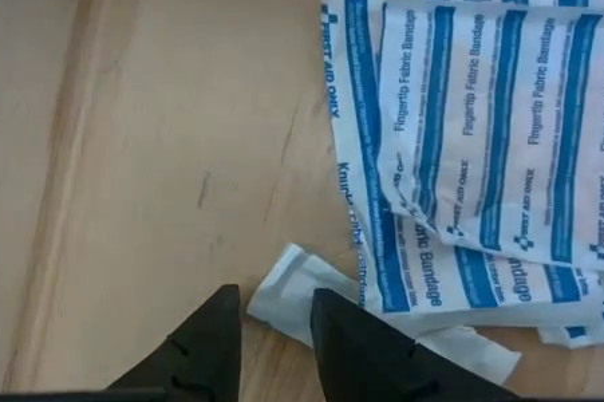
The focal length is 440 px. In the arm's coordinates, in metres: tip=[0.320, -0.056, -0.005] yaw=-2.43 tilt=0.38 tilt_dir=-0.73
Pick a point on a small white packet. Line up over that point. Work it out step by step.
Small white packet: at (279, 274)
Where the gripper would land: (282, 306)
Gap right in the picture: about -0.001 m
Gap up in the picture: about 0.008 m
Picture right, in the arm's axes = (cos(yaw), sin(yaw)) = (cos(-2.43), sin(-2.43)) = (-0.757, -0.653)
Picture up, in the arm's axes = (-sin(yaw), cos(yaw)) = (0.653, -0.757)
Move = gap right * picture right + gap up * picture up = -0.001 * (-0.757, -0.653) + 0.008 * (0.653, -0.757) = (0.006, -0.005) m
Target = tip + move = (0.320, -0.056) + (0.006, -0.005) = (0.326, -0.061) m
Distance to move = sqrt(0.006^2 + (-0.005)^2) = 0.008 m
Lined up already (within 0.02 m)? 0.008 < 0.02, so yes
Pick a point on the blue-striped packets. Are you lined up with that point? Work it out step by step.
Blue-striped packets: at (493, 133)
Where the gripper would land: (282, 306)
Gap right in the picture: about 0.045 m
Gap up in the picture: about 0.039 m
Picture right, in the arm's axes = (cos(yaw), sin(yaw)) = (cos(-2.43), sin(-2.43)) = (-0.757, -0.653)
Picture up, in the arm's axes = (-sin(yaw), cos(yaw)) = (0.653, -0.757)
Move = gap right * picture right + gap up * picture up = 0.045 * (-0.757, -0.653) + 0.039 * (0.653, -0.757) = (-0.009, -0.059) m
Target = tip + move = (0.320, -0.056) + (-0.009, -0.059) = (0.311, -0.115) m
Distance to move = sqrt((-0.009)^2 + (-0.059)^2) = 0.060 m
Lined up (within 0.02 m)? 0.060 >= 0.02, so no
